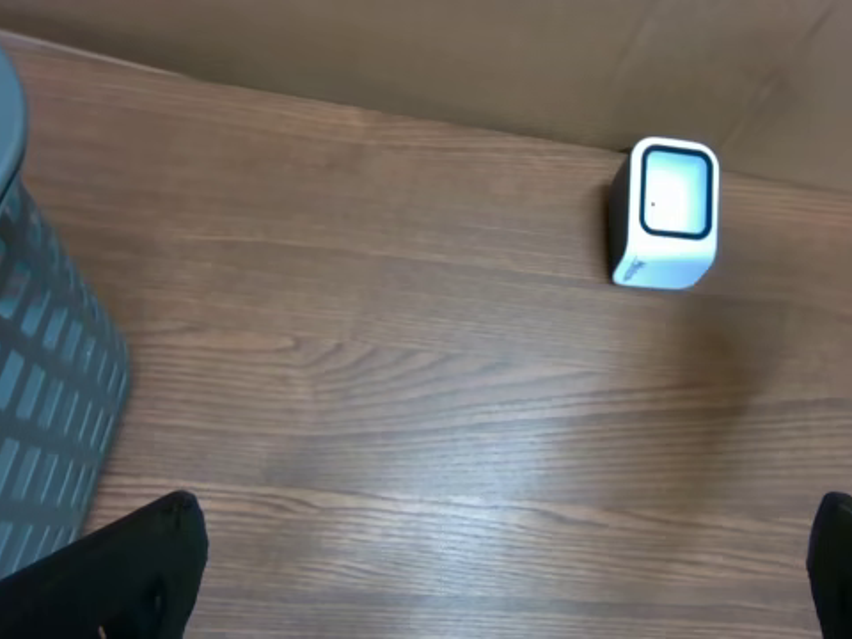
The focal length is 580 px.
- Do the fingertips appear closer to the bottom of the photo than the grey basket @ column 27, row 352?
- Yes.
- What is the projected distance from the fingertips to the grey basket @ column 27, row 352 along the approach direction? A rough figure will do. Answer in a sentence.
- Looking down the gripper's axis, the fingertips are behind the grey basket @ column 27, row 352 by 0.18 m.
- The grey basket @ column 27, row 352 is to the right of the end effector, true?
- no
